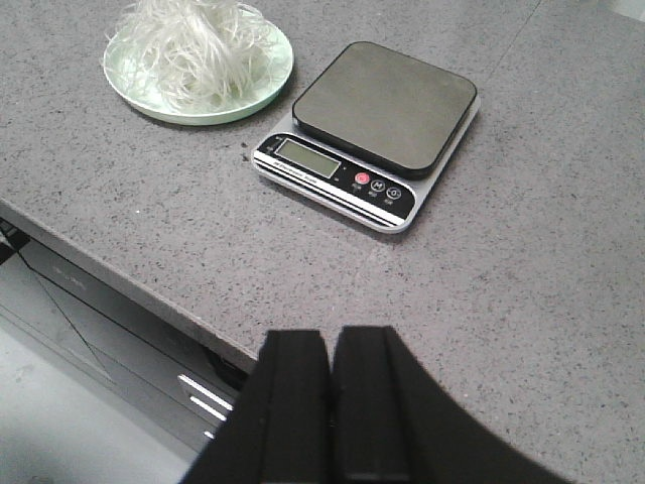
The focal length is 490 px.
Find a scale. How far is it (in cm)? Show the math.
Position in the image: (366, 141)
Edge pixels: (304, 91), (441, 171)
Size in the image = √((441 − 304)² + (171 − 91)²) = 159 px
True size ≈ 14.2 cm
Distance = focal length × true size / size in the image = 490 × 14.2 / 159 = 43.8 cm
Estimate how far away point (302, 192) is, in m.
0.401
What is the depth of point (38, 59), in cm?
50.8
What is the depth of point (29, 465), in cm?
101.4
